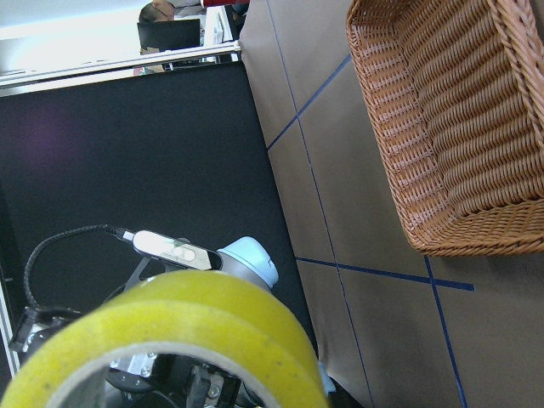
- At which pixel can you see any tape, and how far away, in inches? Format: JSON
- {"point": [170, 332], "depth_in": 3.6}
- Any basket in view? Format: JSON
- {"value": true}
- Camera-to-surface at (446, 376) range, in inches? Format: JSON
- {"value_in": 25.1}
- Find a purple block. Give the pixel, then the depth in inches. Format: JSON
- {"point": null, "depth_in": null}
